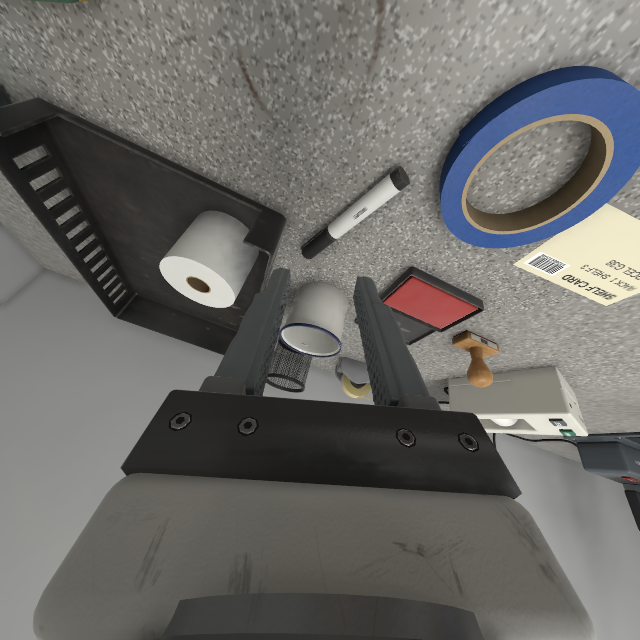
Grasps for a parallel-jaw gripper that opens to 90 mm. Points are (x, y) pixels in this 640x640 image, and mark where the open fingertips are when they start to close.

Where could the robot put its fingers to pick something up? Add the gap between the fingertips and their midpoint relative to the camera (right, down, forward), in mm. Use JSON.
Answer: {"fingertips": [[334, 204], [358, 230]], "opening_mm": 38, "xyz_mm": [28, -105, 251]}

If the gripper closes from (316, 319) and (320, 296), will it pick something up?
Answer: Yes

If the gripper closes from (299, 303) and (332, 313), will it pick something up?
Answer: No

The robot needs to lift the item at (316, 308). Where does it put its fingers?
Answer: [[284, 304], [347, 317]]

